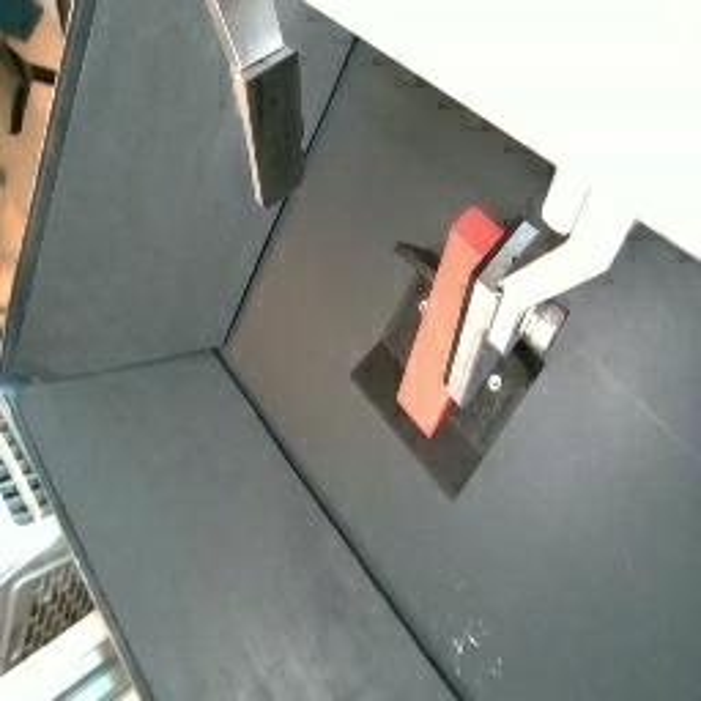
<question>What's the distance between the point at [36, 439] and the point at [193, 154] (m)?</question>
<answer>0.298 metres</answer>
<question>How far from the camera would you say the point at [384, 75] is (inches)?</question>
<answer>15.3 inches</answer>
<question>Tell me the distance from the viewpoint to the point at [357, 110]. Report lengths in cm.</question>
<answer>40.5 centimetres</answer>
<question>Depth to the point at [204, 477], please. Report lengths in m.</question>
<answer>0.458 metres</answer>
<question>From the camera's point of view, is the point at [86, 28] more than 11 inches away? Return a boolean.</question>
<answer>True</answer>
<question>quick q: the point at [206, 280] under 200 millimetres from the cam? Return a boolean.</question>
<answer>False</answer>
